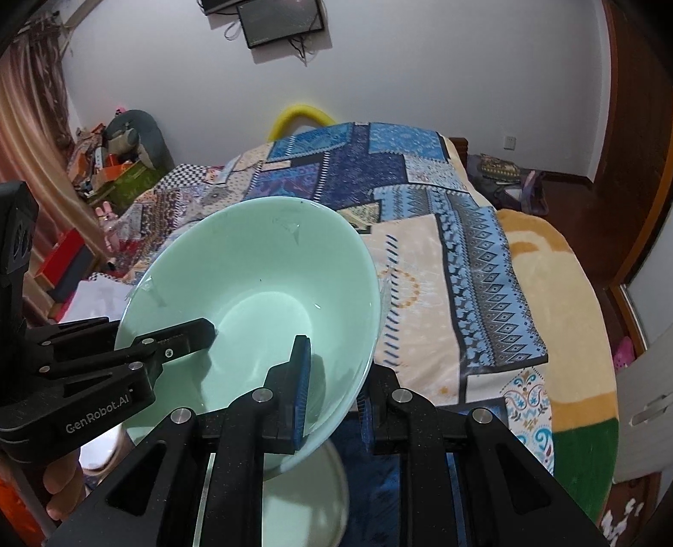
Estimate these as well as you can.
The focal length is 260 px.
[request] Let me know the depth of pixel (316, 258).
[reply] 13.7 cm
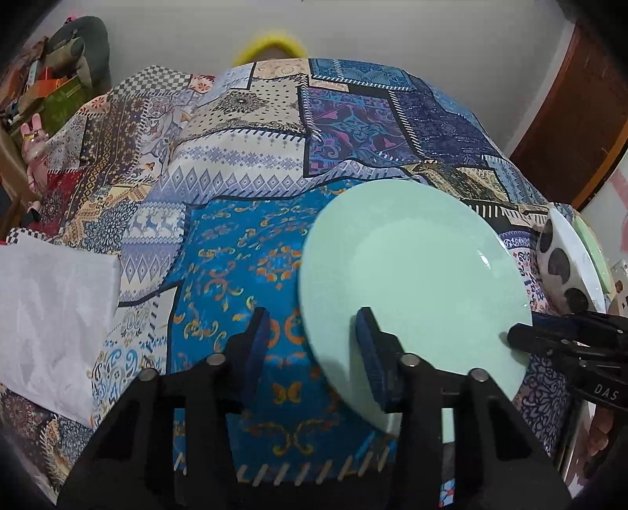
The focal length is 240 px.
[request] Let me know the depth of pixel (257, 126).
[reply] 28.8 cm
